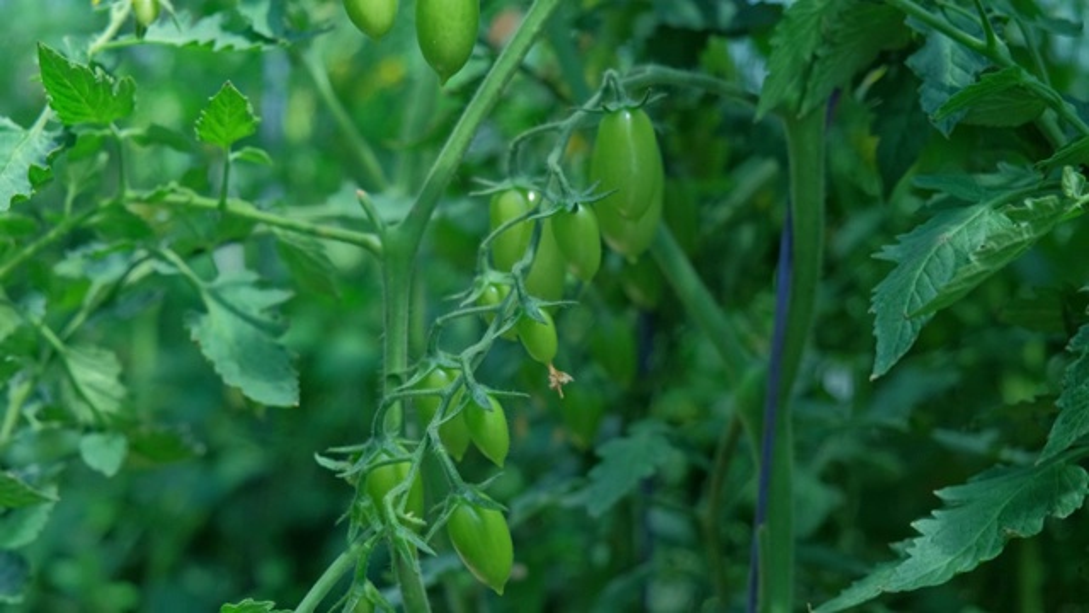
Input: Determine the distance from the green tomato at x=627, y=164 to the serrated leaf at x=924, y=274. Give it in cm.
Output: Best guess: 12.4 cm.
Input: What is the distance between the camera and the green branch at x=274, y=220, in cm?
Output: It's 88.6 cm away.
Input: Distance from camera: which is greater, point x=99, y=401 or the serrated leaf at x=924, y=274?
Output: Point x=99, y=401 is further.
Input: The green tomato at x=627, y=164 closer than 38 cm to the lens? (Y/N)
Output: N
